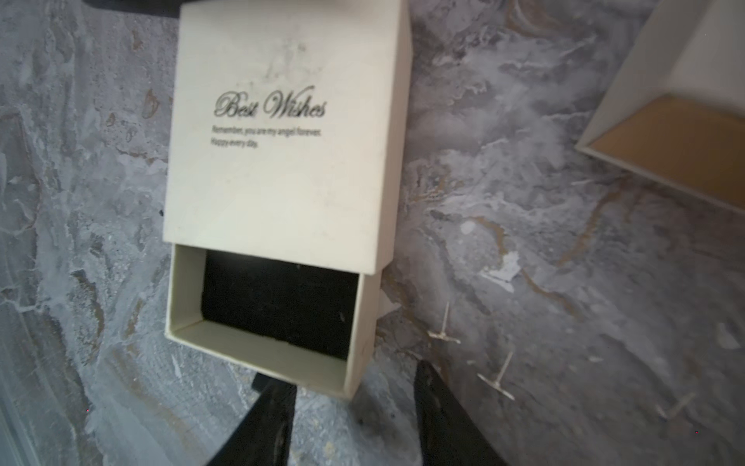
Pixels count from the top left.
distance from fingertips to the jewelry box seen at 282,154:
0.08 m
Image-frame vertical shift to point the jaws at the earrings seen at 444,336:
up
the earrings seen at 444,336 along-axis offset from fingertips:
0.01 m
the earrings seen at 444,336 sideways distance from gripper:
0.03 m right
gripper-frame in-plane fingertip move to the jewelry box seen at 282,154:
0.03 m left, 0.07 m up
